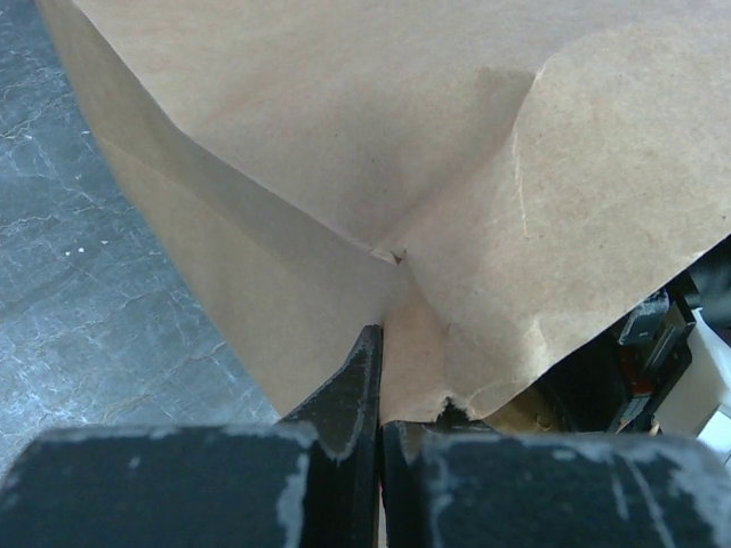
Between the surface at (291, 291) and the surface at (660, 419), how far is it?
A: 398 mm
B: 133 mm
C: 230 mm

B

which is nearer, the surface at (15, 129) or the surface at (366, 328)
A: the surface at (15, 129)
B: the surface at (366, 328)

B

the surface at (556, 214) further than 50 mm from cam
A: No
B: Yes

B

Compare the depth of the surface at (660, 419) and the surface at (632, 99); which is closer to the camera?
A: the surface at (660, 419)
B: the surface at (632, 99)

B

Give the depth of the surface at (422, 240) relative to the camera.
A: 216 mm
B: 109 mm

B

